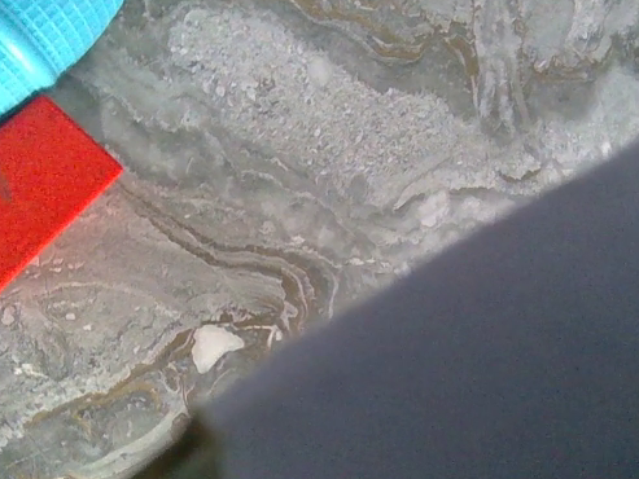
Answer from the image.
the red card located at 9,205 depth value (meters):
0.148
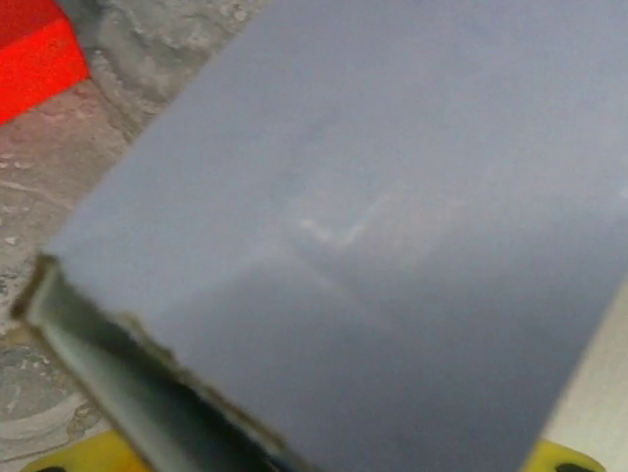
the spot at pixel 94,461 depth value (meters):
0.065
